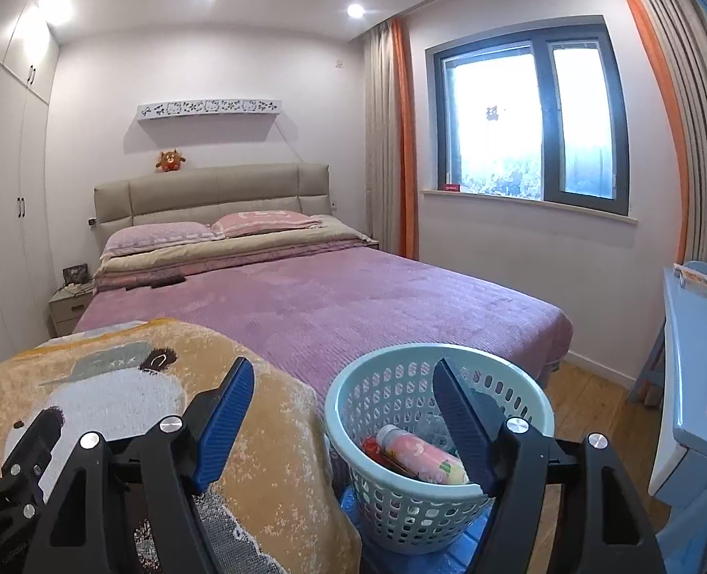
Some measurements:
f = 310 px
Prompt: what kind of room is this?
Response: a bedroom

Prompt: Which is the more faraway one, the point at (294, 176) or the pink bottle at (421, 455)? Answer in a sentence.
Response: The point at (294, 176) sits farther back.

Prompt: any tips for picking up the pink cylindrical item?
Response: Grip it gently around the middle and lift it straight up so it clears the rim around it.

Prompt: depth check: the point at (114, 333) beyond the point at (179, 51)? Write 1 for yes and 0 for no.
Response: 0

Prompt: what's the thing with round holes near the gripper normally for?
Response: It's a plastic basket, normally used for holding laundry or household items.

